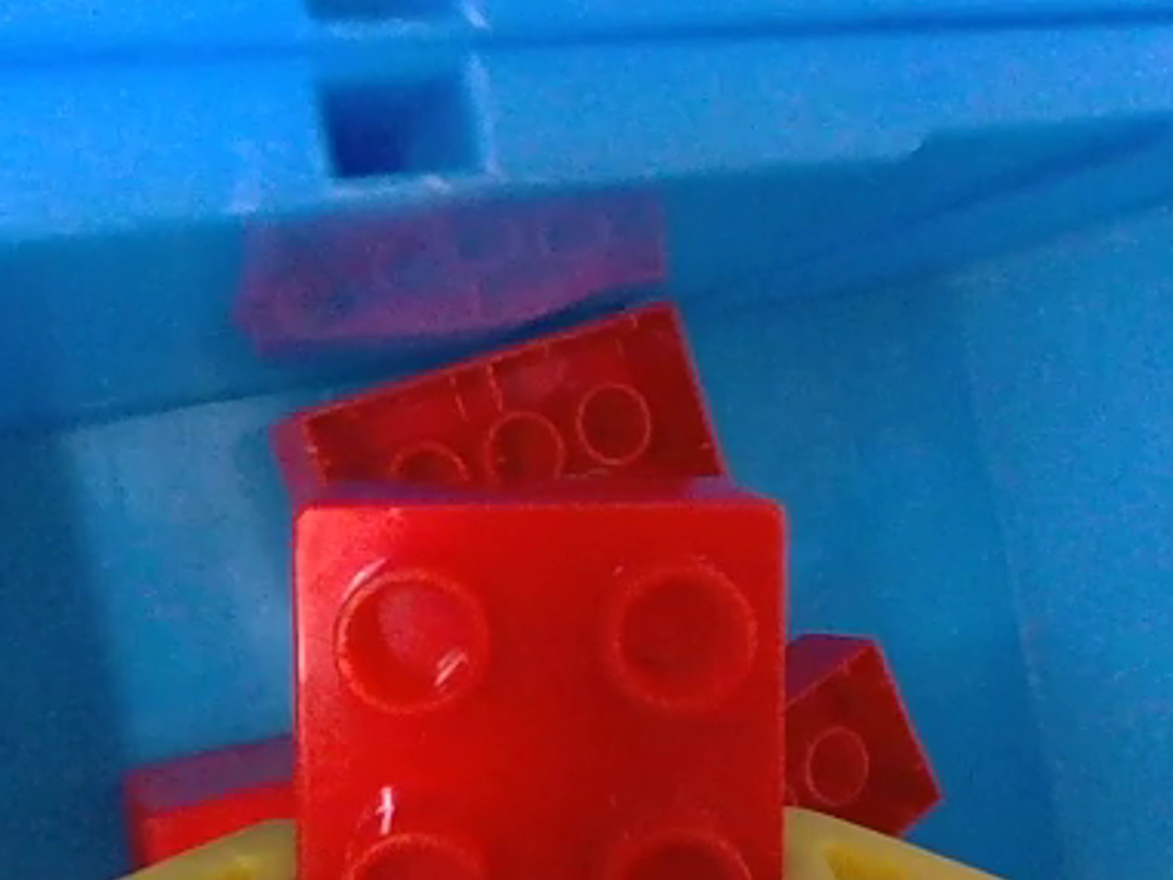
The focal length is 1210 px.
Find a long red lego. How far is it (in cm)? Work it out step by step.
Location: (586, 401)
Endpoints: (300, 413), (697, 390)
Span in pixels = √((697 - 300)² + (413 - 390)²) = 398 px
True span ≈ 6.2 cm
Depth = focal length · true span / span in pixels = 1210 · 6.2 / 398 = 18.8 cm
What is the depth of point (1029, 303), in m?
0.23
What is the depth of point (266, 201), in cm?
7.8
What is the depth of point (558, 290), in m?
0.15
